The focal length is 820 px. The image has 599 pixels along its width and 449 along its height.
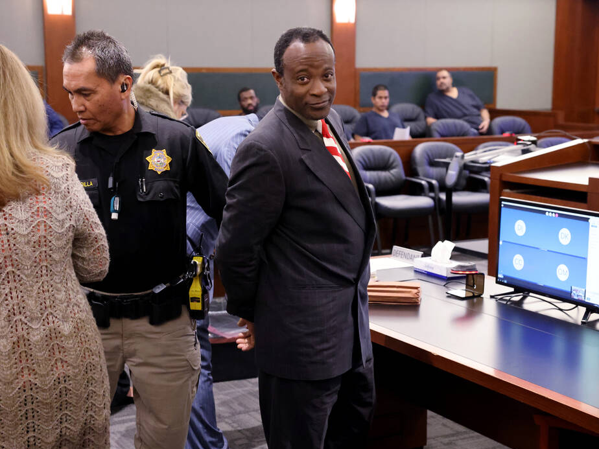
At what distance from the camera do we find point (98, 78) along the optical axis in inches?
81.3

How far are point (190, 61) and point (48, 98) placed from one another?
5.82 ft

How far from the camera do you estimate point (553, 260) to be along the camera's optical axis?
260cm

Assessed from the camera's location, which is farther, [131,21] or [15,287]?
[131,21]

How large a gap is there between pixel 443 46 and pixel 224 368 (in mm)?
8004

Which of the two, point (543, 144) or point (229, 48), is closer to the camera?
point (543, 144)

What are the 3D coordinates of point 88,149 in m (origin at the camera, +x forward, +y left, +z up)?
(2.15, 0.55, 0.20)

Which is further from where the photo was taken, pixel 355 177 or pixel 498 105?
pixel 498 105

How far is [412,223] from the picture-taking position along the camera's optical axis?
275 inches

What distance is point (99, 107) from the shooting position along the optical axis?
2.08 m

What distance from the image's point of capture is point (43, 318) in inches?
61.5

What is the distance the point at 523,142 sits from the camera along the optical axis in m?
4.78

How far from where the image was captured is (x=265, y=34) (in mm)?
9836

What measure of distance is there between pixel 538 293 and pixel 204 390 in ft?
3.77

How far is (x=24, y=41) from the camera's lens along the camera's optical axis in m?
8.72

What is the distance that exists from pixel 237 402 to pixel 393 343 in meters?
1.50

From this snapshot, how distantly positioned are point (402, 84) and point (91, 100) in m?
8.82

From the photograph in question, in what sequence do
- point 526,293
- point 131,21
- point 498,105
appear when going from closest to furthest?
point 526,293, point 131,21, point 498,105

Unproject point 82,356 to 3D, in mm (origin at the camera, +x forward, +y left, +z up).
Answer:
(1619, 432, -261)

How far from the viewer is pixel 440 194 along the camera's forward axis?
7064 mm

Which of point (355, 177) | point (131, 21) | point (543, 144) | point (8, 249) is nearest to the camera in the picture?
point (8, 249)

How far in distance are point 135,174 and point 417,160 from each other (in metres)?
5.05

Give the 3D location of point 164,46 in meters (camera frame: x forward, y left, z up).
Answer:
(9.34, 1.53, 2.02)
